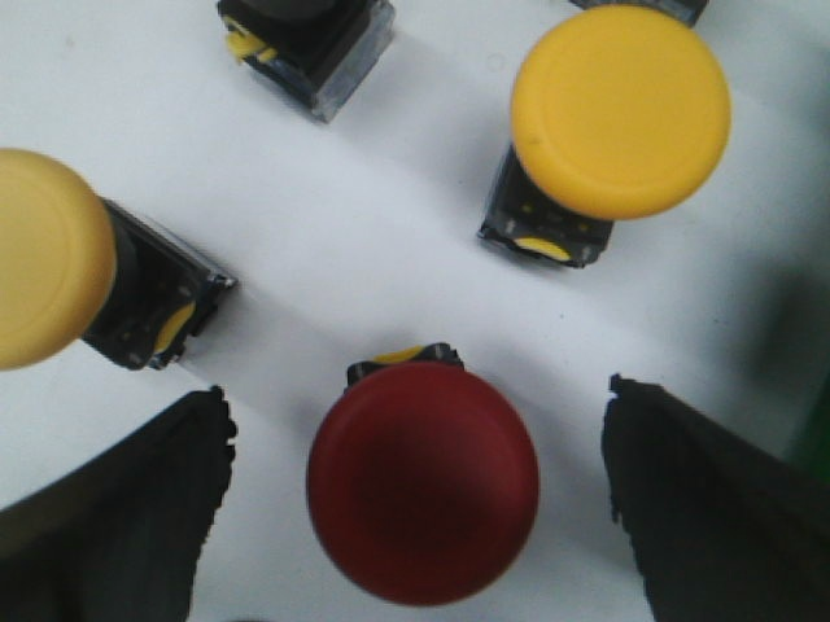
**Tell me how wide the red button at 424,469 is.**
About 3.8 cm.

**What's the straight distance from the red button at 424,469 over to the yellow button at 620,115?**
About 6.9 cm.

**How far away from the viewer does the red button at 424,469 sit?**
About 10.5 cm.

